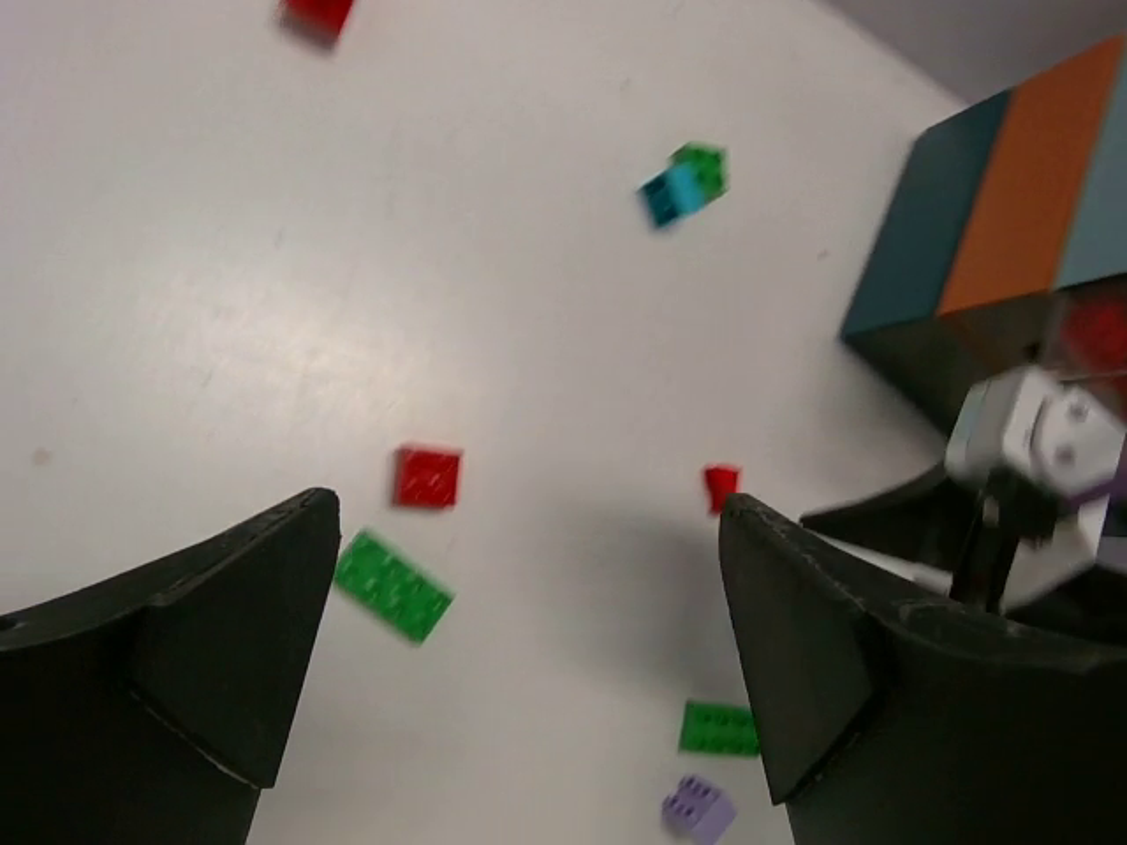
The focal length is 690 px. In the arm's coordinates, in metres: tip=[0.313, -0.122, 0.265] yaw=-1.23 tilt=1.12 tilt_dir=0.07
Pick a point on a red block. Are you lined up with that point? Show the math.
Red block: at (428, 470)
Where the gripper would land if lowered straight down: (312, 526)
Gap right in the image ≈ 0.054 m
Gap up in the image ≈ 0.031 m
Image right, in the arm's axes = (cos(yaw), sin(yaw)) = (cos(-1.23), sin(-1.23)) = (0.334, -0.942)
Image up, in the arm's axes = (-sin(yaw), cos(yaw)) = (0.942, 0.334)
Move = gap right × image right + gap up × image up = 0.054 × (0.334, -0.942) + 0.031 × (0.942, 0.334) = (0.047, -0.041) m
Goal = tip + move = (0.313, -0.122) + (0.047, -0.041) = (0.360, -0.163) m
Length of the move = √(0.047² + (-0.041)²) = 0.062 m
Lined up (within 0.02 m)? 0.062 ≥ 0.02, so no
